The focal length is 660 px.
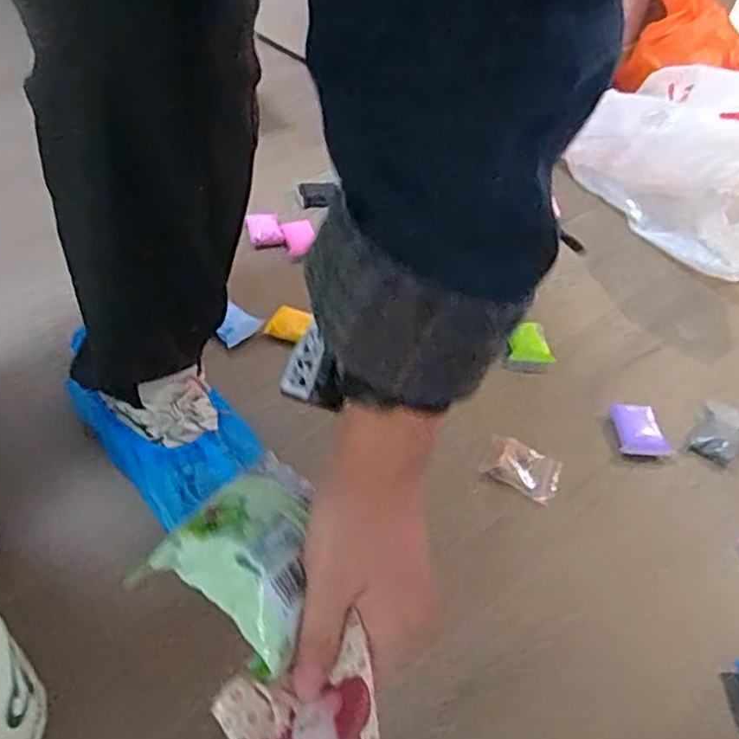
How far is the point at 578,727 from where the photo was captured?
53.0 centimetres

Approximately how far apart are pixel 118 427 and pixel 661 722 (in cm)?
50.3

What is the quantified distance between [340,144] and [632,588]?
509 millimetres

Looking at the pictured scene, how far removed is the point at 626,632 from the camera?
591mm

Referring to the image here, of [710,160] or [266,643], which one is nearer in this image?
[266,643]

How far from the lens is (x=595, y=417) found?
0.741 m

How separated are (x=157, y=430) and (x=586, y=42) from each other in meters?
0.424

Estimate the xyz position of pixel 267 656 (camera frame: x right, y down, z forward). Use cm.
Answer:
(-4.5, 12.6, 28.7)

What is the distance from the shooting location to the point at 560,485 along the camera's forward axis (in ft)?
2.225

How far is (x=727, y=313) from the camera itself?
0.912 metres

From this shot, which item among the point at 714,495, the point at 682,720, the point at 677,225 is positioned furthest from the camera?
the point at 677,225

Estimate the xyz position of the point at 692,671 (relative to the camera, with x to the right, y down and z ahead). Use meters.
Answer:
(0.263, 0.248, 0.569)

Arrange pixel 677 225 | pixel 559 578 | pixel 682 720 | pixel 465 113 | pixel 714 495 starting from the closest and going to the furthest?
pixel 465 113 < pixel 682 720 < pixel 559 578 < pixel 714 495 < pixel 677 225

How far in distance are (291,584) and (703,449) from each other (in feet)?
1.857

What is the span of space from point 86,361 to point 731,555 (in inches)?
23.85

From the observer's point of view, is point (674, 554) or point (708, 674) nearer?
point (708, 674)

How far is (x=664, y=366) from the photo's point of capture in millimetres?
799

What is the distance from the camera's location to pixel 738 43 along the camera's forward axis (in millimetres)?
1188

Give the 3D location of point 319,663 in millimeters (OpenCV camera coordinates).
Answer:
(-23, 131, 293)

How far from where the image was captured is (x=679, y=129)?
2.918ft

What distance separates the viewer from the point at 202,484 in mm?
555

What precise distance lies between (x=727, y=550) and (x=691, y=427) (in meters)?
0.137

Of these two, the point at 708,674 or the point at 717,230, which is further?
the point at 717,230
